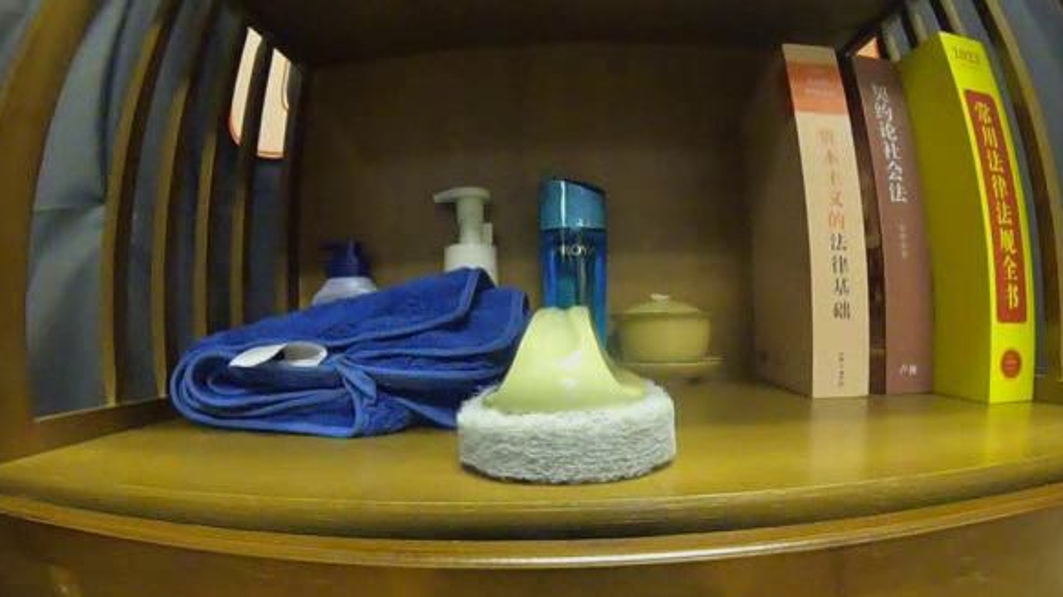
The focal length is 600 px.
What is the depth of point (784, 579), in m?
0.15
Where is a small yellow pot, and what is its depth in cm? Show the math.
Location: (662, 325)
Opposite edges: (616, 328), (709, 328)
Size in the image = 709 − 616 = 93 px
Real size ≈ 7.2 cm
Distance from the camera = focal length × real size ÷ size in the image = 600 × 7.2 ÷ 93 = 46.5 cm
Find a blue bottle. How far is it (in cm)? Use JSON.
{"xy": [572, 212], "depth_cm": 45.3}
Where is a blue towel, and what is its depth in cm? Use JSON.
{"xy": [417, 340], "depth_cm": 29.5}
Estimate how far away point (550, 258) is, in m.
0.47
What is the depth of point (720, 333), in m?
0.54
